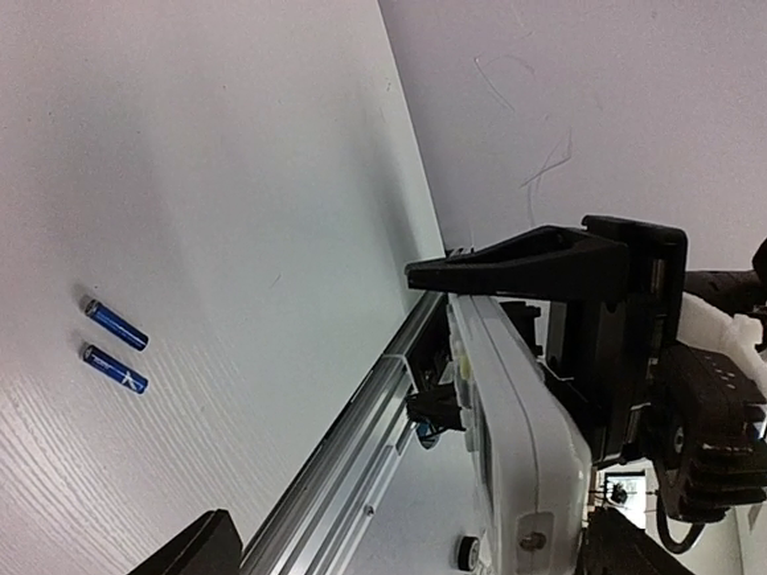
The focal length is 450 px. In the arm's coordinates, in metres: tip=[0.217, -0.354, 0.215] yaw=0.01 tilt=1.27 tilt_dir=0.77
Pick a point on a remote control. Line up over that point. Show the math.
Remote control: at (523, 438)
Going straight down, the gripper lands at: (409, 541)
Gap right in the image ≈ -0.004 m
Gap up in the image ≈ 0.024 m
Image right, in the arm's axes = (cos(yaw), sin(yaw)) = (cos(0.01), sin(0.01)) = (1.000, 0.010)
Image up, in the arm's axes = (-sin(yaw), cos(yaw)) = (-0.010, 1.000)
Move = gap right * image right + gap up * image up = -0.004 * (1.000, 0.010) + 0.024 * (-0.010, 1.000) = (-0.004, 0.024) m
New position = tip + move = (0.217, -0.354) + (-0.004, 0.024) = (0.213, -0.330) m
Distance to move = sqrt((-0.004)^2 + 0.024^2) = 0.024 m
Lined up to begin with (within 0.02 m)? 0.024 >= 0.02, so no
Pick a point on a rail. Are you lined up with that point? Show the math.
Rail: at (337, 456)
Going straight down, the gripper lands at: (409, 541)
Gap right in the image ≈ 0.270 m, ignoring height (the point only appears left of the landing spot because of the viewpoint)
Gap up in the image ≈ 0.002 m
Image right, in the arm's axes = (cos(yaw), sin(yaw)) = (cos(0.01), sin(0.01)) = (1.000, 0.010)
Image up, in the arm's axes = (-sin(yaw), cos(yaw)) = (-0.010, 1.000)
Move = gap right * image right + gap up * image up = 0.270 * (1.000, 0.010) + 0.002 * (-0.010, 1.000) = (0.270, 0.005) m
New position = tip + move = (0.217, -0.354) + (0.270, 0.005) = (0.487, -0.349) m
Distance to move = sqrt(0.270^2 + 0.005^2) = 0.270 m
Lined up (within 0.02 m)? 0.270 >= 0.02, so no
